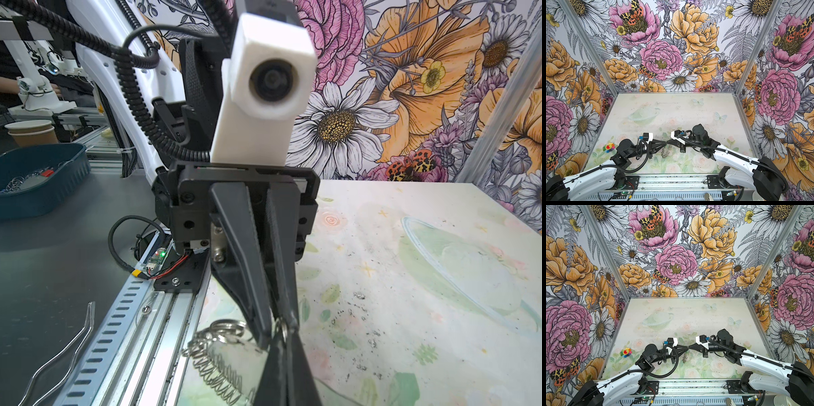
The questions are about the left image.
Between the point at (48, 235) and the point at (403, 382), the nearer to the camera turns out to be the point at (403, 382).
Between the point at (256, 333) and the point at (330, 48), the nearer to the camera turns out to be the point at (256, 333).
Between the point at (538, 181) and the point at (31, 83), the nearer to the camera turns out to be the point at (538, 181).
